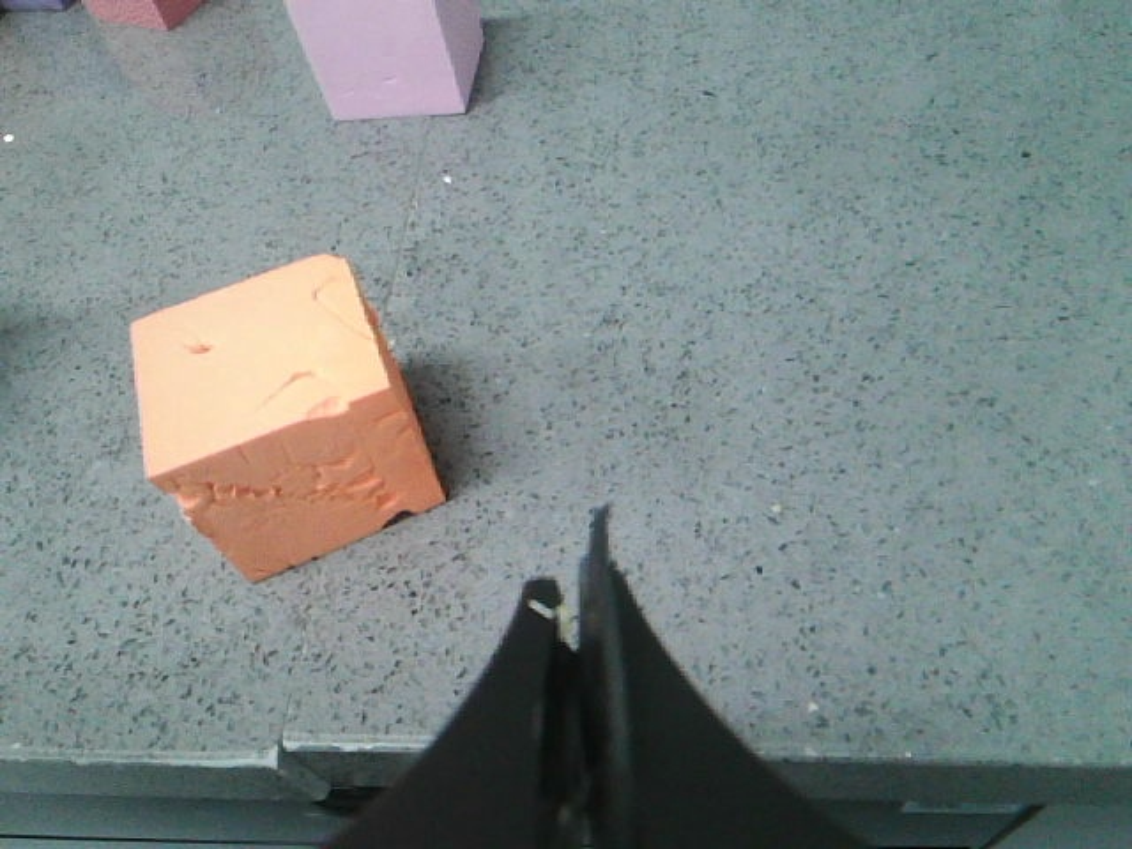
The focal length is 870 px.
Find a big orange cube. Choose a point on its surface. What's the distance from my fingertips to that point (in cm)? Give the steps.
Where the fingertips would meet: pixel (582, 642), depth ≈ 11.7 cm
Big orange cube: pixel (283, 414), depth ≈ 22.2 cm
Ahead = object depth − fingertip depth = 22.2 − 11.7 = 10.5 cm
Right of the fingertips ≈ -7.3 cm
Down from the fingertips ≈ -2.9 cm
Distance = √(ahead² + right² + down²) = √(10.5² + (-7.3)² + (-2.9)²) = 13.1 cm
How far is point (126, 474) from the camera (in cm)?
29.5
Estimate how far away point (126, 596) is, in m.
0.27
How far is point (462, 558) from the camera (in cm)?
25.8
